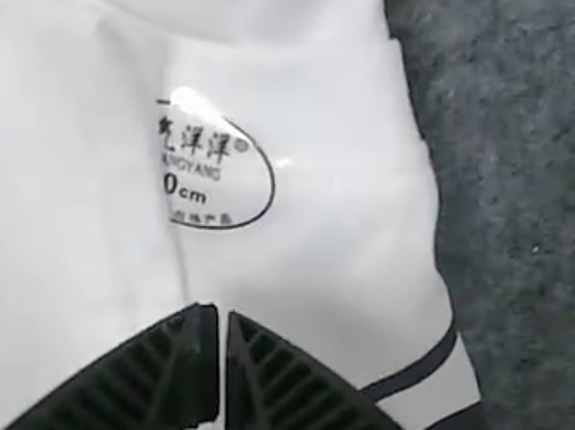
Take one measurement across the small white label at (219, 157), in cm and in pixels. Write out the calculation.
Actual size ~ 1.8 cm
Endpoints: (161, 163), (265, 154)
Apparent size = sqrt((265 - 161)**2 + (163 - 154)**2) = 104 px
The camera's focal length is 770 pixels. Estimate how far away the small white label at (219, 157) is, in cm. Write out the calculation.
Depth = focal length * actual size / apparent size = 770 * 1.8 / 104 = 13.3 cm
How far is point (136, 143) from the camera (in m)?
0.131
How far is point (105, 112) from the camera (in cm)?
12.9
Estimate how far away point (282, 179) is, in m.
0.131
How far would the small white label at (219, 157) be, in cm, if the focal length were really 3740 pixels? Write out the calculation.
Depth = focal length * actual size / apparent size = 3740 * 1.8 / 104 = 64.7 cm
